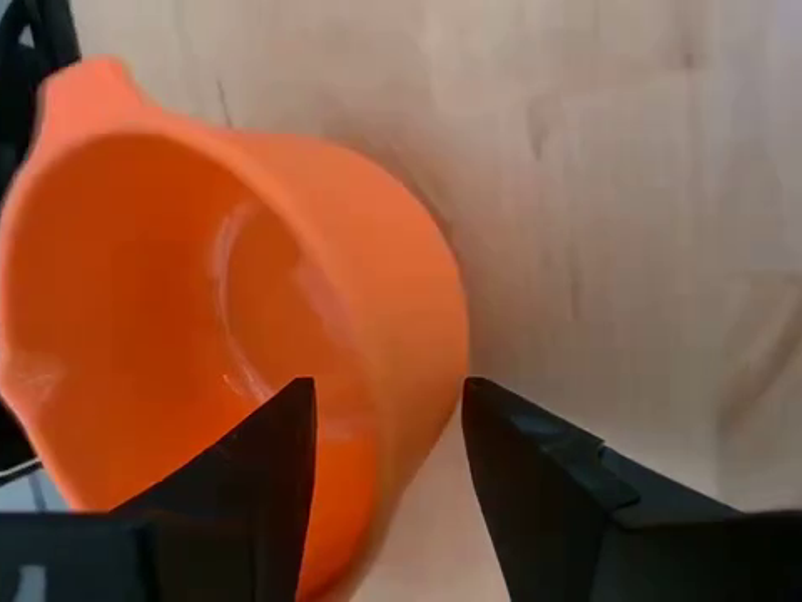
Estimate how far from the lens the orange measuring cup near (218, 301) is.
Somewhere near 14.2 cm.
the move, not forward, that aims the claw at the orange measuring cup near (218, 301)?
Move 4.4 cm to the left and 0.6 cm up.
